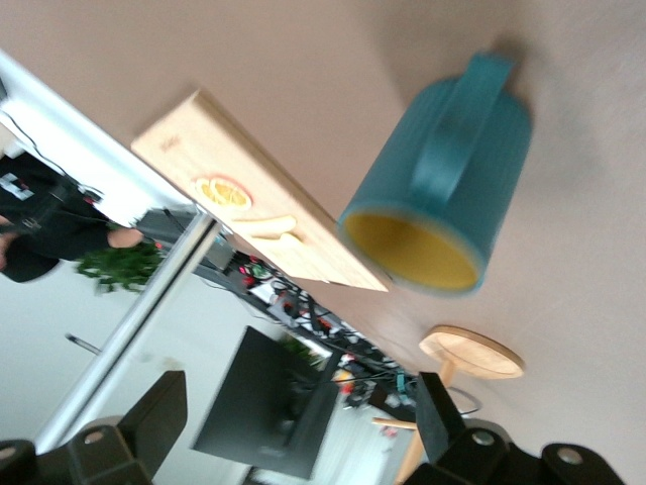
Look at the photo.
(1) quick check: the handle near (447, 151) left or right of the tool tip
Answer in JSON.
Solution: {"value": "right"}
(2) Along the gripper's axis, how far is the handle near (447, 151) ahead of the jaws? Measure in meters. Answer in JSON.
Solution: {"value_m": 0.020}
